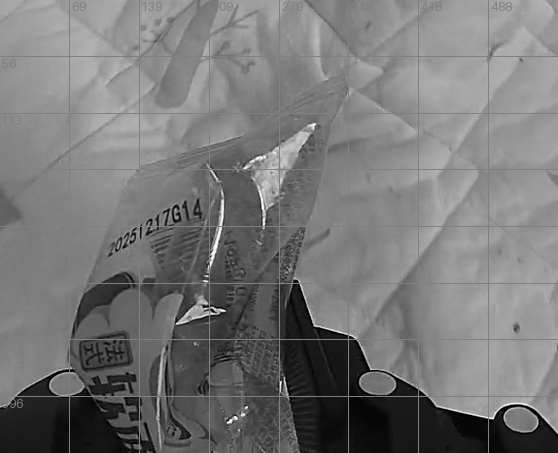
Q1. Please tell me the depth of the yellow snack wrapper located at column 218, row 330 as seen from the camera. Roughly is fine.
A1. 10 cm

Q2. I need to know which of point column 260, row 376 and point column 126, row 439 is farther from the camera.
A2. point column 260, row 376

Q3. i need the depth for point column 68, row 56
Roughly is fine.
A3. 18 cm

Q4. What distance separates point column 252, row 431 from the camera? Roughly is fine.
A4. 10 cm

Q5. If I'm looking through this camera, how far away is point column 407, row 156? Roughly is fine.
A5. 20 cm

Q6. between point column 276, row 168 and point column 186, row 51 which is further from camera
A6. point column 186, row 51

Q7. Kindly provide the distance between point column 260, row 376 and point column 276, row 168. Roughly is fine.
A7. 5 cm

